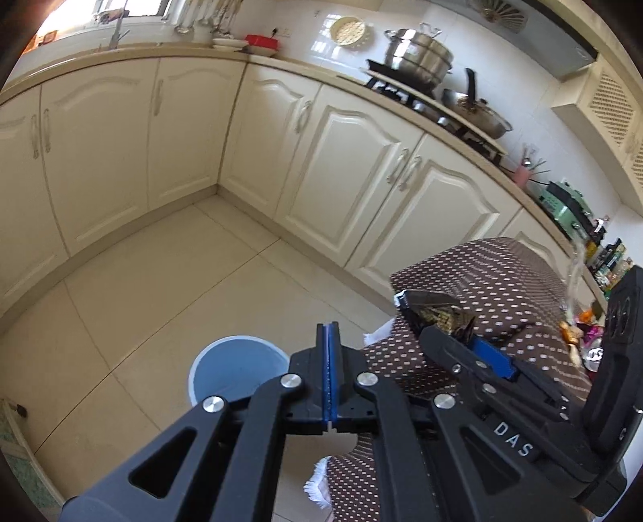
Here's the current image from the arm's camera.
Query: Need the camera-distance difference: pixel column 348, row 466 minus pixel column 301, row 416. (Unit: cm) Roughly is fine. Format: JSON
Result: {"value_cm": 22}
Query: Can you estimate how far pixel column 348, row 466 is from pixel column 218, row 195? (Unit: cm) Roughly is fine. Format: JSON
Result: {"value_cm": 133}
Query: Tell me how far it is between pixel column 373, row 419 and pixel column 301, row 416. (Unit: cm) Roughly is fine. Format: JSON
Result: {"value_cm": 2}
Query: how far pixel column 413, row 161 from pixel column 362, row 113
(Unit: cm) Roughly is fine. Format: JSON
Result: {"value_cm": 24}
